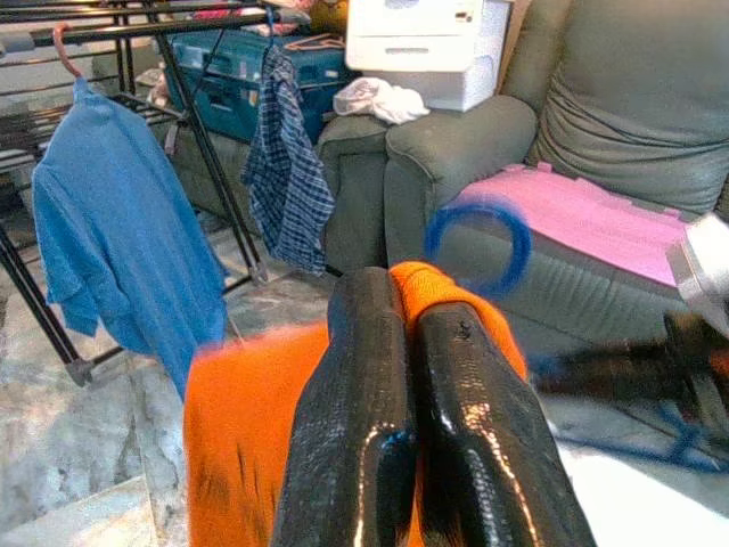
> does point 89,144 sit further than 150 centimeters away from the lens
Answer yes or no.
No.
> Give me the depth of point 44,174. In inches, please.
Maybe 21.3 inches.
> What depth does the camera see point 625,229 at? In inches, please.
Point 625,229 sits about 41.5 inches away.
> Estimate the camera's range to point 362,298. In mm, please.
82 millimeters from the camera.
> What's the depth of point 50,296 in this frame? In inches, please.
It's roughly 23.5 inches from the lens.
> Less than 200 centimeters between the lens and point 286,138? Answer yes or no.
Yes.
